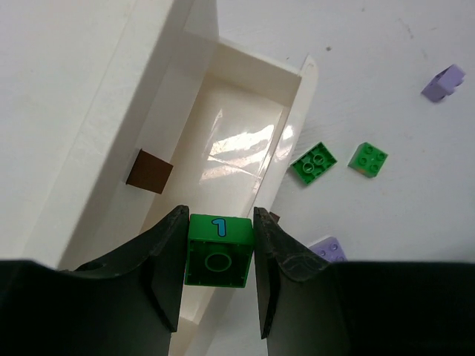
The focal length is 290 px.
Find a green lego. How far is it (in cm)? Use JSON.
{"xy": [220, 240], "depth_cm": 12.9}
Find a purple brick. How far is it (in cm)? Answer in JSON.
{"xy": [441, 87], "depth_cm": 34.8}
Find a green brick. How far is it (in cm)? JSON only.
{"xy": [317, 161], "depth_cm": 35.7}
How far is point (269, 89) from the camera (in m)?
0.269
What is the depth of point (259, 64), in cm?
23.5
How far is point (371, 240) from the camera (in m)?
0.361
